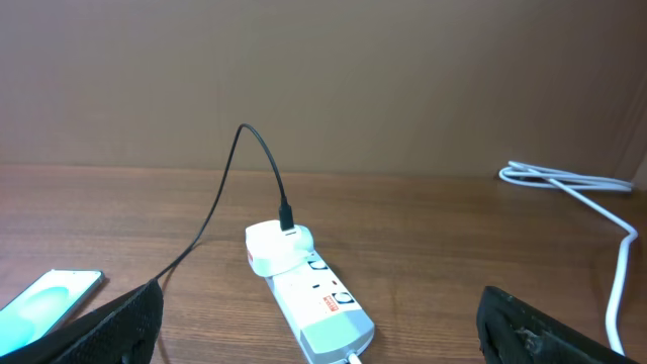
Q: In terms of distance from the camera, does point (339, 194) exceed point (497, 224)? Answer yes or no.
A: yes
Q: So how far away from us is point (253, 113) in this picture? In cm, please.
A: 61.1 cm
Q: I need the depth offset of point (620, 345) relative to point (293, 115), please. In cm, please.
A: -31.6 cm
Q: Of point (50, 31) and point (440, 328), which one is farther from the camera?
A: point (50, 31)
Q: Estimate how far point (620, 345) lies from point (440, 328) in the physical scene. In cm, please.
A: 15.6 cm
